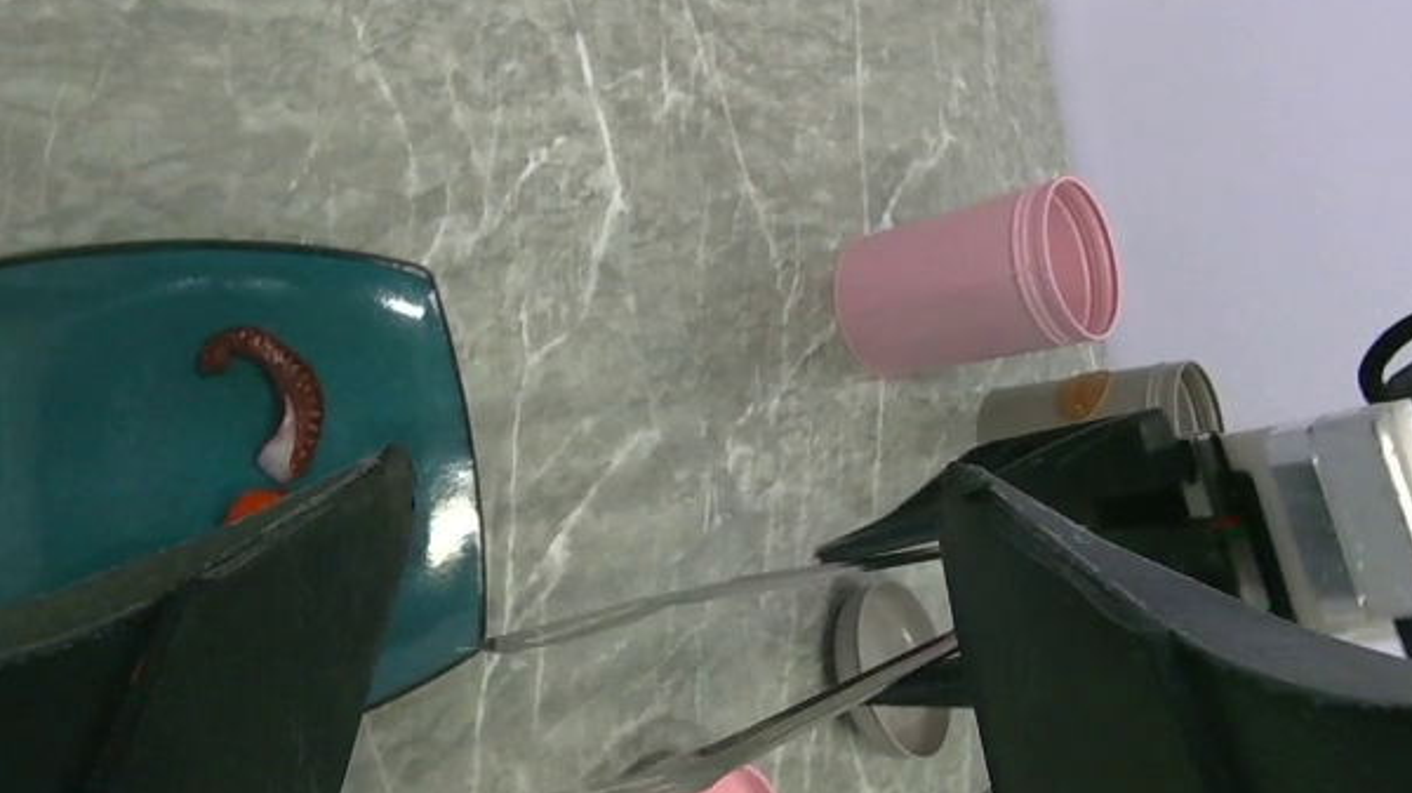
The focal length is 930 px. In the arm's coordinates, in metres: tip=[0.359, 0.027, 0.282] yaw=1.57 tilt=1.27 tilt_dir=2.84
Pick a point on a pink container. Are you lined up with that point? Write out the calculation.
Pink container: pixel (1008, 276)
Going straight down, the gripper lands at: (198, 552)
Offset right in the picture: about 0.379 m
Offset up in the picture: about 0.179 m
Picture right, in the arm's axes = (cos(yaw), sin(yaw)) = (cos(1.57), sin(1.57)) = (0.001, 1.000)
Picture up, in the arm's axes = (-sin(yaw), cos(yaw)) = (-1.000, 0.001)
Move = offset right * picture right + offset up * picture up = 0.379 * (0.001, 1.000) + 0.179 * (-1.000, 0.001) = (-0.179, 0.379) m
New position = tip + move = (0.359, 0.027) + (-0.179, 0.379) = (0.180, 0.406) m
Distance to move = sqrt((-0.179)^2 + 0.379^2) = 0.419 m
Lined up (within 0.02 m)? 0.419 >= 0.02, so no
